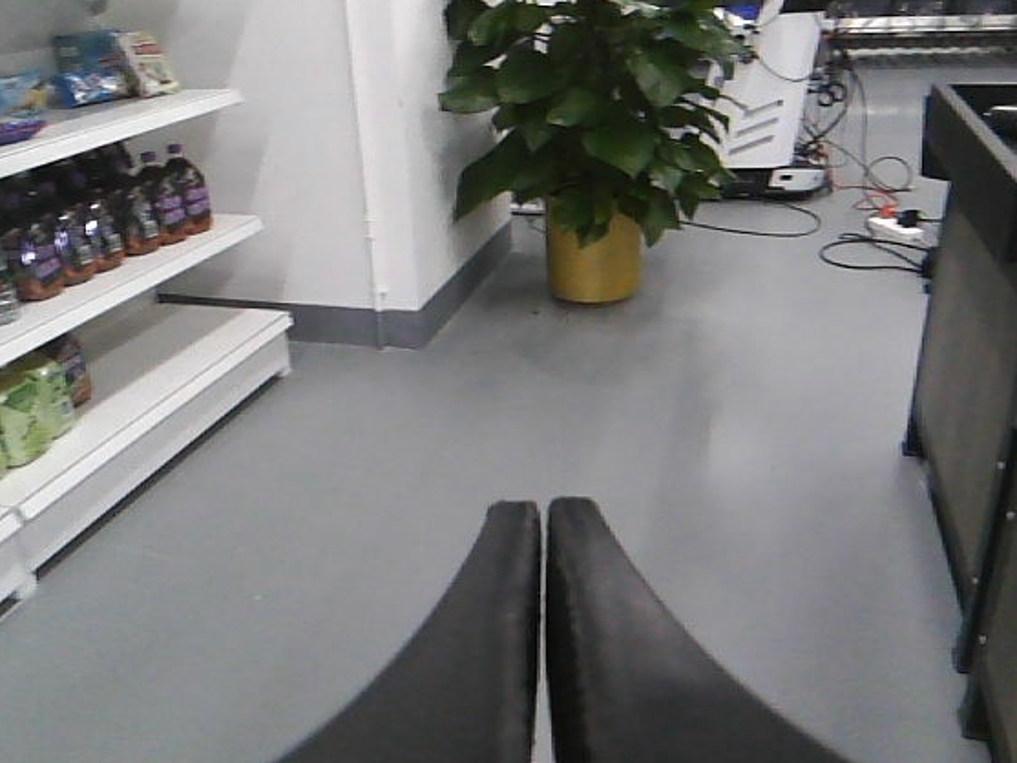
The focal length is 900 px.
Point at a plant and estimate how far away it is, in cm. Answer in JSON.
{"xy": [587, 33], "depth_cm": 250.3}
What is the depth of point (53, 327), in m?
1.586
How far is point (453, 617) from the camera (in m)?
0.089
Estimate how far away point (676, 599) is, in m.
1.578
